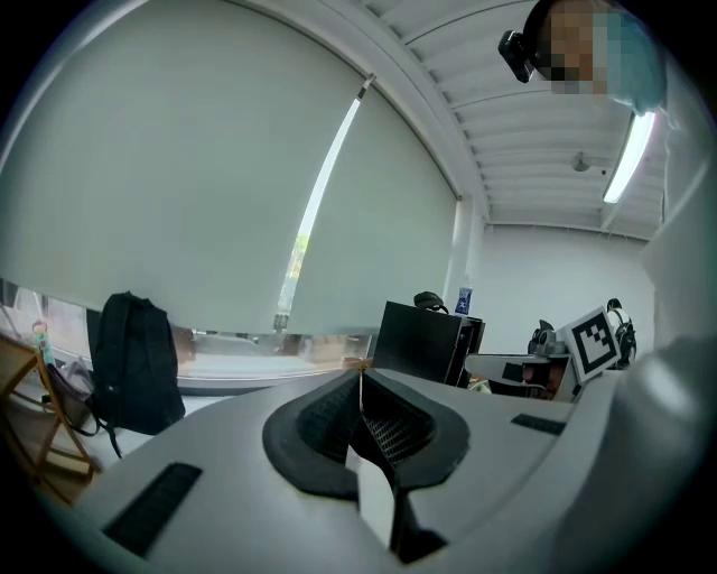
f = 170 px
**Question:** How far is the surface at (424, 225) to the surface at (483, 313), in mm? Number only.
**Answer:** 2155

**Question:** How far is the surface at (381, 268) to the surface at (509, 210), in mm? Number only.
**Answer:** 3102

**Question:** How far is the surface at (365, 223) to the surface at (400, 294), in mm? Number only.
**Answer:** 633

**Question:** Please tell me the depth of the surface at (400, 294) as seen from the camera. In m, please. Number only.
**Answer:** 1.326

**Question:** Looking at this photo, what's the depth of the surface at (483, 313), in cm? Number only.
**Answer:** 254.0

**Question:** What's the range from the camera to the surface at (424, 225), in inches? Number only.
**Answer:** 57.8

